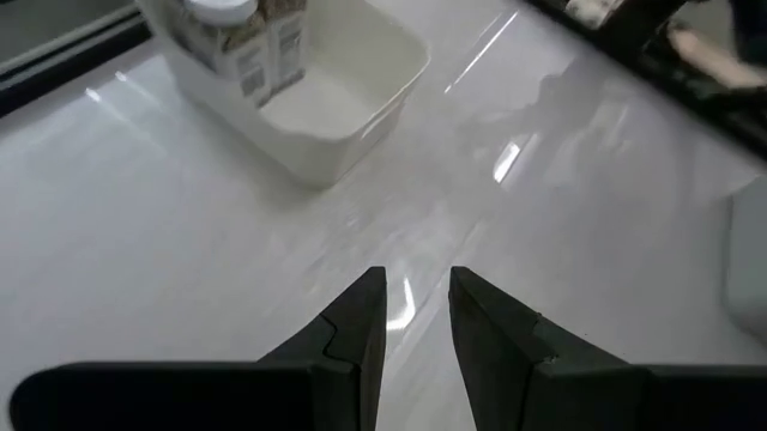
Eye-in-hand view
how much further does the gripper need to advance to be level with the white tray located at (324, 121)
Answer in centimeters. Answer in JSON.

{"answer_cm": 26}

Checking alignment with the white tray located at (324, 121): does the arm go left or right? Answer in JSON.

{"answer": "left"}

